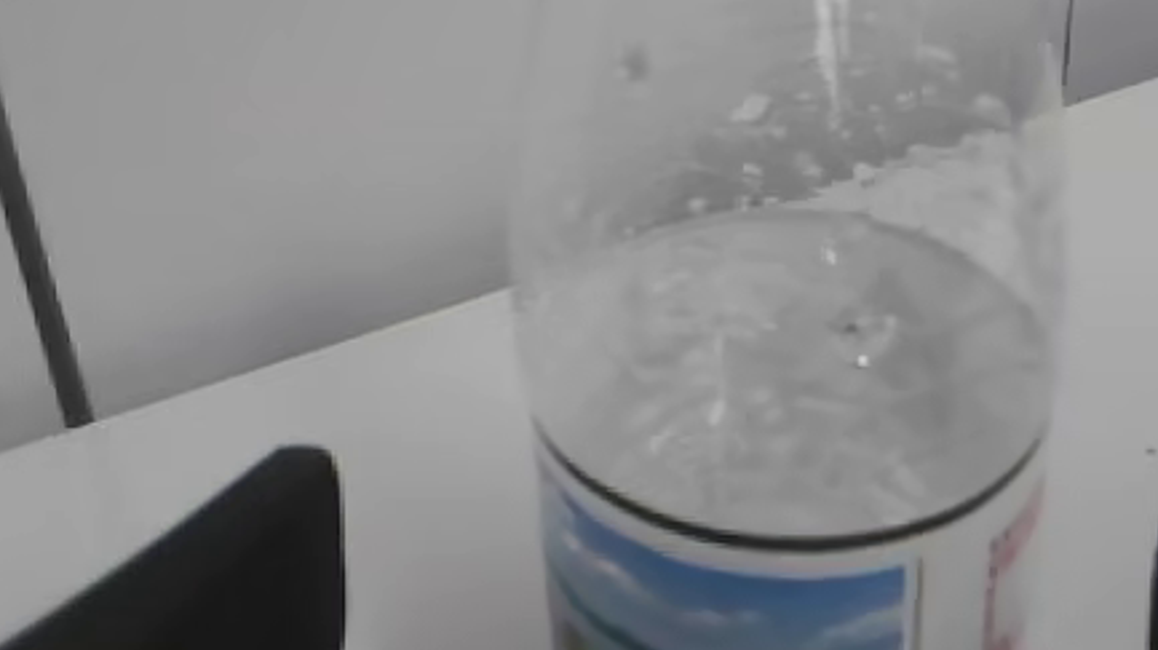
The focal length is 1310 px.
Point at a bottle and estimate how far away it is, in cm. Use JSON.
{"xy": [680, 247], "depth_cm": 12.9}
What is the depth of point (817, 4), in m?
0.463
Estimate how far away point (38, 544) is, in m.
0.310
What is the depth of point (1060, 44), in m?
0.540
